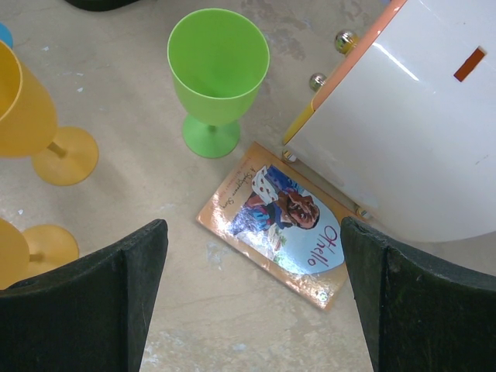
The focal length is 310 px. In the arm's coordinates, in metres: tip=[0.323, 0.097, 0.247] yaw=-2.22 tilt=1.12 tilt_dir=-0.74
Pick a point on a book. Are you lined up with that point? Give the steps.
Book: pixel (266, 211)
Going straight down, the gripper lands at: (219, 243)
Gap right in the picture ≈ 0.058 m
Gap up in the picture ≈ 0.041 m
Picture right, in the arm's axes = (cos(yaw), sin(yaw)) = (cos(-2.22), sin(-2.22)) = (-0.605, -0.797)
Picture up, in the arm's axes = (-sin(yaw), cos(yaw)) = (0.797, -0.605)
Move = gap right · picture right + gap up · picture up = 0.058 · (-0.605, -0.797) + 0.041 · (0.797, -0.605) = (-0.002, -0.071) m
Goal = tip + move = (0.323, 0.097) + (-0.002, -0.071) = (0.321, 0.026) m
Distance to move = √((-0.002)² + (-0.071)²) = 0.071 m
Lined up (within 0.02 m)? 0.071 ≥ 0.02, so no
